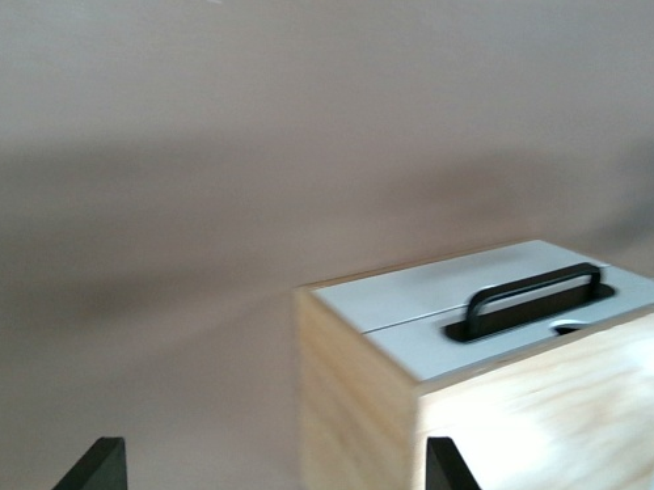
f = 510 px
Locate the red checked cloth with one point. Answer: No red checked cloth in view, so I can't say.
